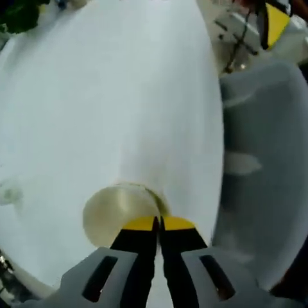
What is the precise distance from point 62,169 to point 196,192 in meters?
0.242

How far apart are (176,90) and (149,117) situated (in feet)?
0.221

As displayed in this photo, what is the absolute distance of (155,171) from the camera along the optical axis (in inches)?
8.41

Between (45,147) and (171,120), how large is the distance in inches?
9.83

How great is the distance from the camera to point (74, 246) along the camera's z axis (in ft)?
0.689

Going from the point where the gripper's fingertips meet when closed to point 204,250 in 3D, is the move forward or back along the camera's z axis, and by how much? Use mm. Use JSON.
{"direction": "back", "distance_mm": 66}

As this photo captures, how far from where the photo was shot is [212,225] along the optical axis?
0.706 ft

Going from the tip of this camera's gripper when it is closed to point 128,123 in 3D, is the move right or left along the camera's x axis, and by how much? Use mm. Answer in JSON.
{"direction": "left", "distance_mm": 39}

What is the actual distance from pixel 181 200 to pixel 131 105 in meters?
0.175

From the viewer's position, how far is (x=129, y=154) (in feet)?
0.700

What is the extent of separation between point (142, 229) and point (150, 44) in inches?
12.06

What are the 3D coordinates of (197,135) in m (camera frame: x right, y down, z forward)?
(0.072, -0.031, 0.215)

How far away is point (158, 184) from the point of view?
0.214 metres

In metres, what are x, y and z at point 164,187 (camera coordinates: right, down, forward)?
(0.016, 0.054, 0.214)

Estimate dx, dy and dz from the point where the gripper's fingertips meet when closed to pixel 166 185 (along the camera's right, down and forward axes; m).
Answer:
(0.022, -0.003, 0.091)

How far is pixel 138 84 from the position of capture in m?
0.214

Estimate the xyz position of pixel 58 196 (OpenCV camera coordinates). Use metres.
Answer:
(-0.187, 0.082, 0.211)

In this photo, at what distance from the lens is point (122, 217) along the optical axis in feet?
0.299

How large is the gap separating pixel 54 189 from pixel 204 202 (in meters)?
0.285

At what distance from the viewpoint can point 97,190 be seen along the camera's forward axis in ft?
0.696

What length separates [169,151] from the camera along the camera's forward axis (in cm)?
21.4

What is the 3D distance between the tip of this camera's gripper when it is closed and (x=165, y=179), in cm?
9.4
